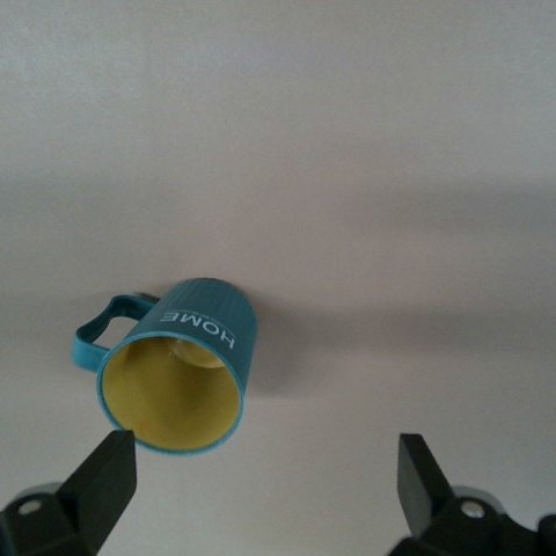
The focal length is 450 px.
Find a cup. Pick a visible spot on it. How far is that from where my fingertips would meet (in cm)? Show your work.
Where the fingertips would meet: at (271, 443), depth ≈ 16.4 cm
Cup: at (173, 381), depth ≈ 32.2 cm
Ahead = object depth − fingertip depth = 32.2 − 16.4 = 15.8 cm
Right of the fingertips ≈ -8.1 cm
Down from the fingertips ≈ 1.4 cm
Distance = √(ahead² + right² + down²) = √(15.8² + (-8.1)² + 1.4²) = 17.8 cm
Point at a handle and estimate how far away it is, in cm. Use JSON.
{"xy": [87, 353], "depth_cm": 25.7}
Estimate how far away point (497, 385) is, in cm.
34.7
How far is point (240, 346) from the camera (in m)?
0.274
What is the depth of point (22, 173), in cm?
30.2
